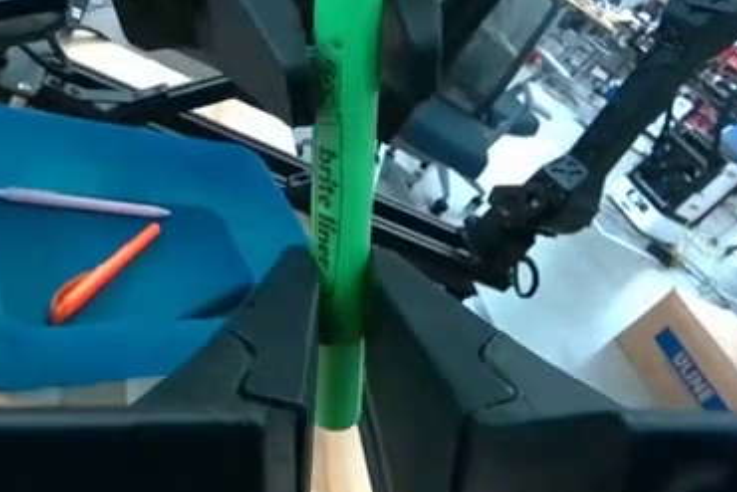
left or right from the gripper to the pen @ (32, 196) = left
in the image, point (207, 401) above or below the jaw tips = below
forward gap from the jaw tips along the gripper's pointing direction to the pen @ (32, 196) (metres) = 0.347
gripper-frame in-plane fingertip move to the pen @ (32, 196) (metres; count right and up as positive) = -0.204, -0.127
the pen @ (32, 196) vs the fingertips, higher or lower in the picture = higher
